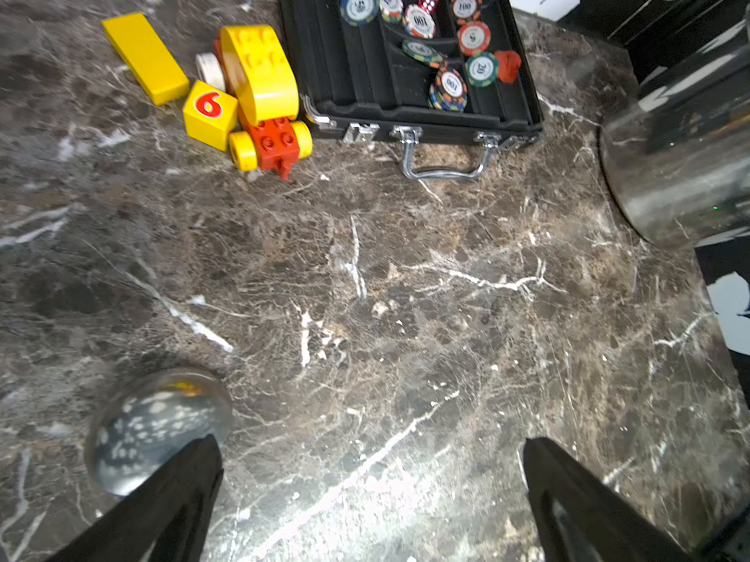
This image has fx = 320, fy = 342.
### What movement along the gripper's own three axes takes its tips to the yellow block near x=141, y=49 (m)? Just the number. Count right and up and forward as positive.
[-0.168, 0.120, 0.215]

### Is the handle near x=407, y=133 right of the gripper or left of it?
right

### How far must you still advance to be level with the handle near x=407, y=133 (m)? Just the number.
0.255

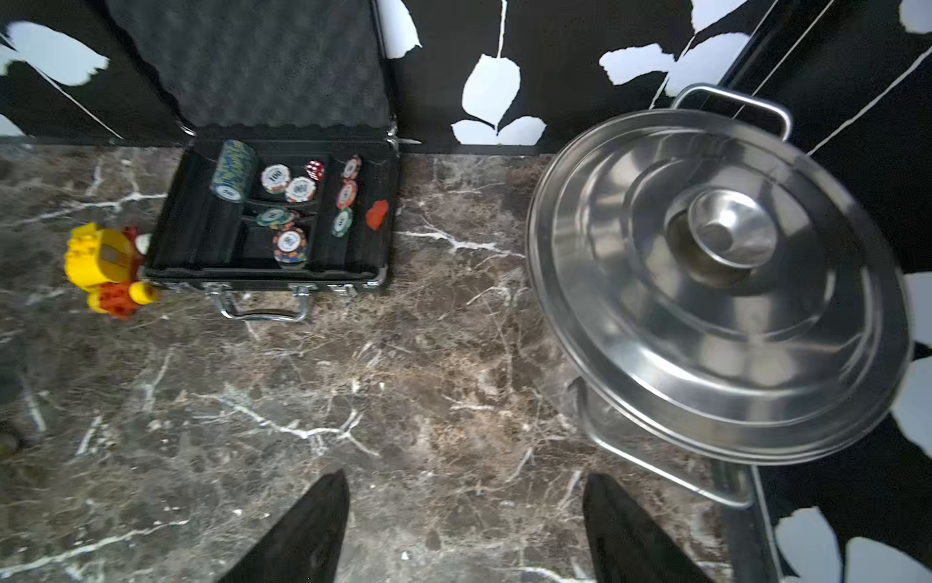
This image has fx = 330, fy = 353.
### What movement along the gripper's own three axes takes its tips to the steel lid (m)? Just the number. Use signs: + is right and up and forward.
[0.171, 0.002, 0.142]

